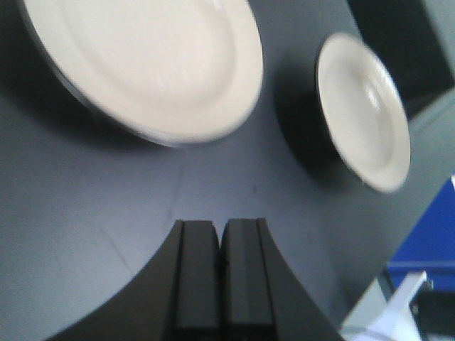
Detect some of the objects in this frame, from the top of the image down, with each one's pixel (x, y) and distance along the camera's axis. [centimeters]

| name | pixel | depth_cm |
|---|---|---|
| white plate | [170, 72] | 29.1 |
| white plate | [364, 114] | 49.6 |

